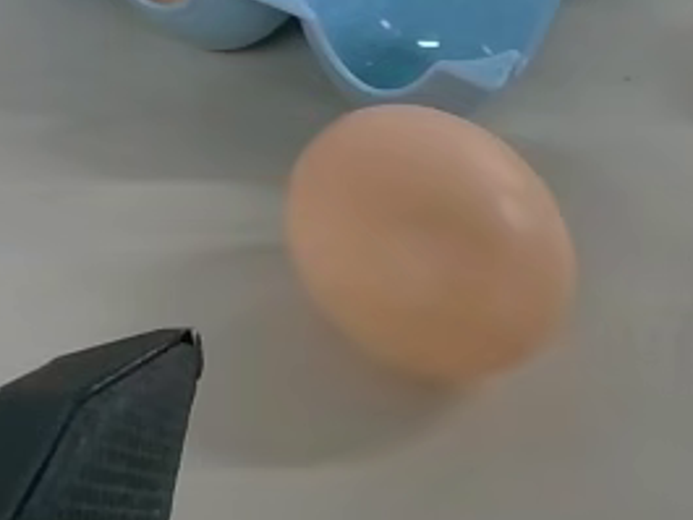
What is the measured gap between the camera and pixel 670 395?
160 millimetres

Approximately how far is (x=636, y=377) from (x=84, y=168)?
109 millimetres

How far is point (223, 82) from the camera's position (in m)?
0.22

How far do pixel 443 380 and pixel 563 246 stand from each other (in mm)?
27

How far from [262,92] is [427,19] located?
1.47 inches

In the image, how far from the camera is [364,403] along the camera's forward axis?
16.1cm

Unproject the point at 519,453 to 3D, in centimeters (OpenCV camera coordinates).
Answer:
(2.6, 3.0, 15.4)

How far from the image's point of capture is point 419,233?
15.1 centimetres

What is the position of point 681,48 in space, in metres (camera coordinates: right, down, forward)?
(0.079, -0.050, 0.237)

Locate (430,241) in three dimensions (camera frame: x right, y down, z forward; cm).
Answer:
(1.2, -0.3, 15.0)

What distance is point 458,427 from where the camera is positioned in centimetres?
15.8

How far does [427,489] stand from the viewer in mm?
150

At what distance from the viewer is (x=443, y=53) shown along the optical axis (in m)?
0.21

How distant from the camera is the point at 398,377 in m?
0.17

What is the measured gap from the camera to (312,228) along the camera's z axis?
0.16 metres
